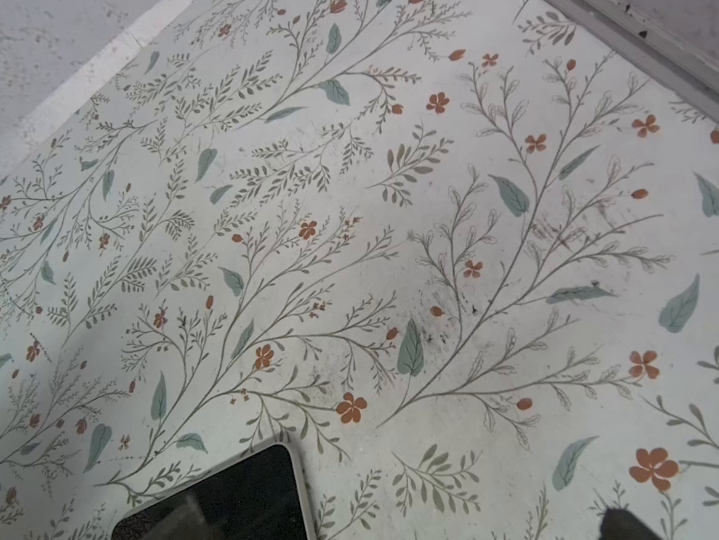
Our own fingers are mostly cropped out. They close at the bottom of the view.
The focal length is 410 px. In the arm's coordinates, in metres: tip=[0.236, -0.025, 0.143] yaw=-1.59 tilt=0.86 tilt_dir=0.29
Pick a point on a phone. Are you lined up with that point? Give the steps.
Phone: pixel (250, 495)
Spot straight below the gripper: (494, 493)
Error right in the picture ≈ -0.146 m
Error up in the picture ≈ -0.005 m
Picture right, in the arm's axes = (cos(yaw), sin(yaw)) = (cos(-1.59), sin(-1.59)) = (-0.019, -1.000)
Picture up, in the arm's axes = (-sin(yaw), cos(yaw)) = (1.000, -0.019)
Move = error right * picture right + error up * picture up = -0.146 * (-0.019, -1.000) + (-0.005) * (1.000, -0.019) = (-0.002, 0.146) m
Goal = tip + move = (0.236, -0.025) + (-0.002, 0.146) = (0.234, 0.121) m
Length of the move = sqrt((-0.002)^2 + 0.146^2) = 0.146 m
Lined up (within 0.02 m)? 0.146 >= 0.02, so no
